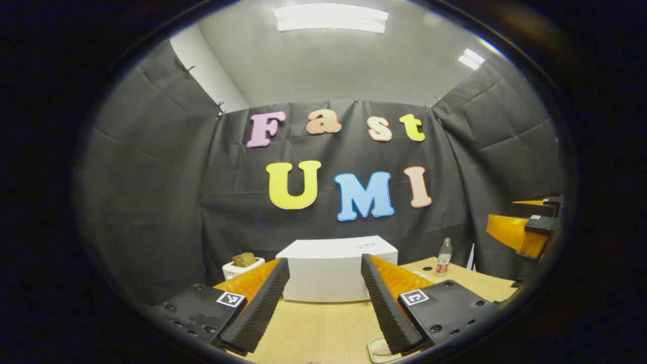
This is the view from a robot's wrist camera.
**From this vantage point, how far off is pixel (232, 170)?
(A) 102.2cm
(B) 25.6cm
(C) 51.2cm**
(A)

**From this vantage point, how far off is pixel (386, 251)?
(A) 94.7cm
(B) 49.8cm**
(B)

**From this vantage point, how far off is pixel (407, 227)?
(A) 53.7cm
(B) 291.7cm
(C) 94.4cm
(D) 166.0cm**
(C)

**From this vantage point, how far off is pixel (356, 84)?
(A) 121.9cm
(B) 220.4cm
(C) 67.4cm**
(B)

